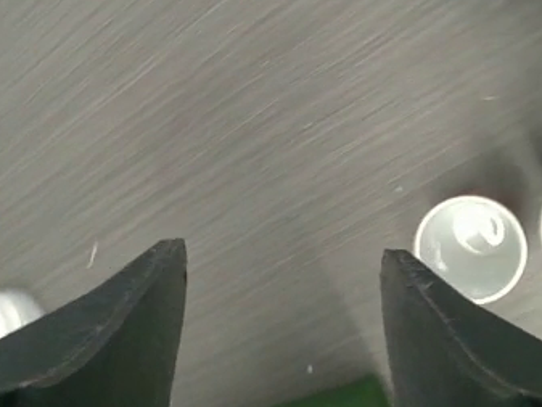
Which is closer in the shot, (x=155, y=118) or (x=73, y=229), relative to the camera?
(x=155, y=118)

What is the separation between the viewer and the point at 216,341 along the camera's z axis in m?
0.575

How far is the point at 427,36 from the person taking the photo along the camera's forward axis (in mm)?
471

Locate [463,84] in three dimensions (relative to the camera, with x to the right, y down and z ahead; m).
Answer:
(0.144, -0.089, 0.463)

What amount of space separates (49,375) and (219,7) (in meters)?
0.501

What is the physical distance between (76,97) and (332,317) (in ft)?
1.054

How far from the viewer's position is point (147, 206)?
1.939 ft

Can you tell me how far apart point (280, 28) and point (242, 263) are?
0.203 metres

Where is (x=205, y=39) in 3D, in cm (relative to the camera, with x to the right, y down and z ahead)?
(-5.7, -14.3, 54.8)

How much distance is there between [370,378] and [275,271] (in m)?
0.118

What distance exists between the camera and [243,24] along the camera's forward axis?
0.532 m

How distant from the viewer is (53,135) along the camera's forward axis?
2.059 feet

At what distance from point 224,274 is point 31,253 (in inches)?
8.84

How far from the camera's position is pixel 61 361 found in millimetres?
82

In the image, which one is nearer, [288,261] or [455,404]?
[455,404]

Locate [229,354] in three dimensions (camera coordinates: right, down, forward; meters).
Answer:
(-0.037, 0.136, 0.571)

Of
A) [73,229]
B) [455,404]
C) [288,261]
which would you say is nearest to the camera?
[455,404]

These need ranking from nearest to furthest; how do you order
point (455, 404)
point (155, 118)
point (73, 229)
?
point (455, 404) < point (155, 118) < point (73, 229)

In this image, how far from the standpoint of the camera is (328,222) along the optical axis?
0.519 metres

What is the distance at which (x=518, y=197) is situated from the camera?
45.6 centimetres

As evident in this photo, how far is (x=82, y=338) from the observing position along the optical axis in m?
0.091

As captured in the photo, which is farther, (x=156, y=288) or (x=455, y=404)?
(x=156, y=288)

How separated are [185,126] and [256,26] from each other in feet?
0.357
